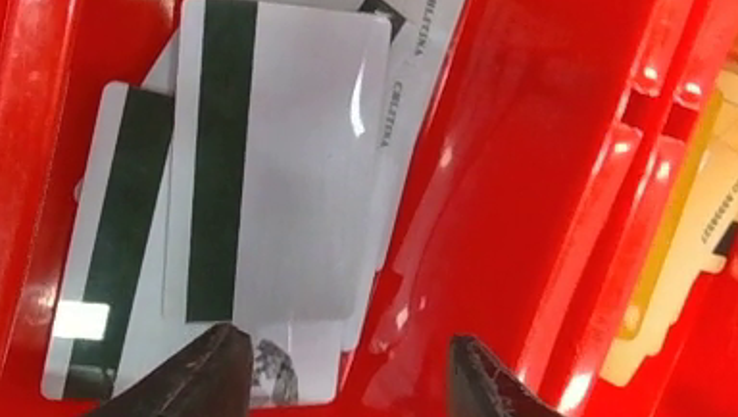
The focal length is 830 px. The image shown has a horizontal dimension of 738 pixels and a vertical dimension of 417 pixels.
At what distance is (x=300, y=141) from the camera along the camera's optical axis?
0.221m

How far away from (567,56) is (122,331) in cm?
13.2

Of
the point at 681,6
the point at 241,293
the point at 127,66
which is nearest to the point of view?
the point at 681,6

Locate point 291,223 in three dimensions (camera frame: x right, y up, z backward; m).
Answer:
(-0.021, -0.004, -0.227)

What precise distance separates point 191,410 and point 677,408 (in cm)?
23.0

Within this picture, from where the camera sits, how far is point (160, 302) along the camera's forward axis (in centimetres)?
22.1

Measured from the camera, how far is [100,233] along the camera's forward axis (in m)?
0.211

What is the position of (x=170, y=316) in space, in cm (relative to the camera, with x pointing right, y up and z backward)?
(-5.3, -2.9, -22.2)

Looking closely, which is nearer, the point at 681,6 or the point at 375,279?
the point at 681,6

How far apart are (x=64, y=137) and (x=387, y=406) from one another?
11.8 centimetres

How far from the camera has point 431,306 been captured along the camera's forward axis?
0.738 ft

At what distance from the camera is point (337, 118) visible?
0.732ft

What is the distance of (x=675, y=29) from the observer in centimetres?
16.4

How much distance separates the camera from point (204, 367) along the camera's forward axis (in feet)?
0.386

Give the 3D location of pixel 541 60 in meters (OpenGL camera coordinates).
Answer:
(0.040, 0.034, -0.196)

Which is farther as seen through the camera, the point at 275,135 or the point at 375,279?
the point at 375,279

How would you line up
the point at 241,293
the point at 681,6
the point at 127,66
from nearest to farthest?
the point at 681,6
the point at 127,66
the point at 241,293

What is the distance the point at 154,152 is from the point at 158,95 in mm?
14

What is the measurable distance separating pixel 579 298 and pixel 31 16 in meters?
0.119

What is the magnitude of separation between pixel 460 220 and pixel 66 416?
117 mm

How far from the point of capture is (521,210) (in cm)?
19.1

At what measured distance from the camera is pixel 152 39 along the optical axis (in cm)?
20.7

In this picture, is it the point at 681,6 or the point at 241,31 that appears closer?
the point at 681,6
